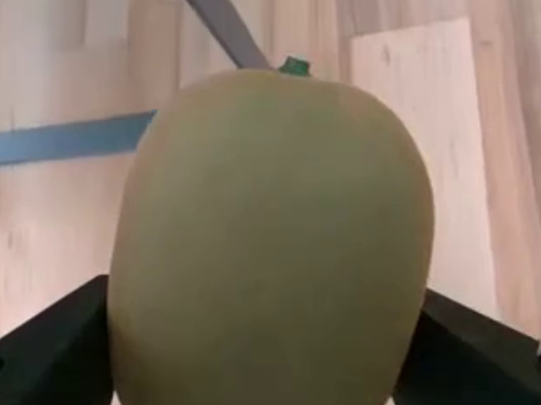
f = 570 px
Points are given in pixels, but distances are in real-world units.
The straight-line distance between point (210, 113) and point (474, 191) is 0.14 m.
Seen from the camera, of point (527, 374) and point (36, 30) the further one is point (36, 30).
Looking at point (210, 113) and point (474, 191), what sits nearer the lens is point (210, 113).
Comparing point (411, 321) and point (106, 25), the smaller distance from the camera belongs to point (411, 321).
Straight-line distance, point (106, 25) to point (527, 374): 0.23 m.
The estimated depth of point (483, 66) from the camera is 0.21 m.
